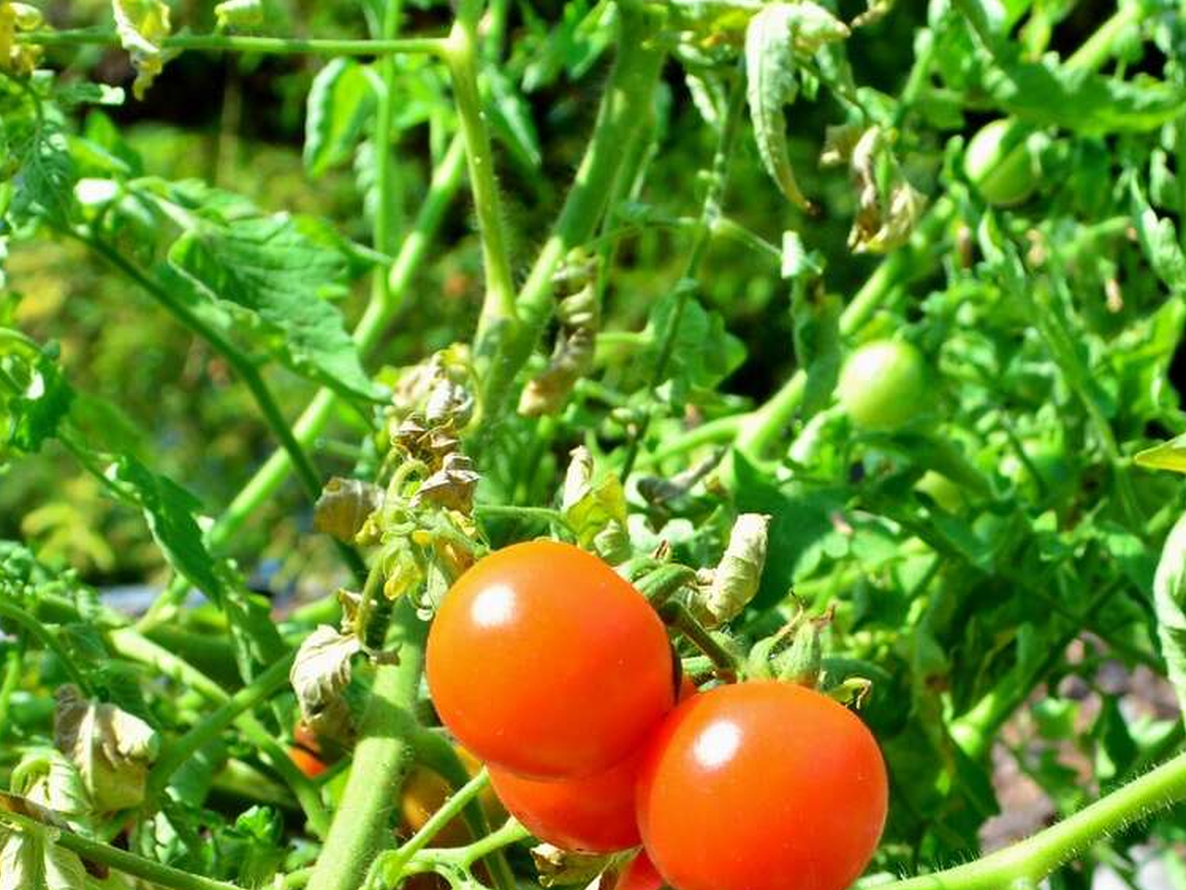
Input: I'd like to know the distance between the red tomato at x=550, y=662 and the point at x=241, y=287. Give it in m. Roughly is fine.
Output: 0.12 meters
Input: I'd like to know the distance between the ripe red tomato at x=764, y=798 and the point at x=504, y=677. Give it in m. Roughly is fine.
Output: 0.03 meters
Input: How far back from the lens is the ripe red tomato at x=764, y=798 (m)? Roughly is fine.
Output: 0.28 meters
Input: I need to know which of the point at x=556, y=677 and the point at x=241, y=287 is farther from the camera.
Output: the point at x=241, y=287
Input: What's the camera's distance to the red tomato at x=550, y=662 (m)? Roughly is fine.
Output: 0.28 meters
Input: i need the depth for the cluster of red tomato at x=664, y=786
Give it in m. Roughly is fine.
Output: 0.28 meters
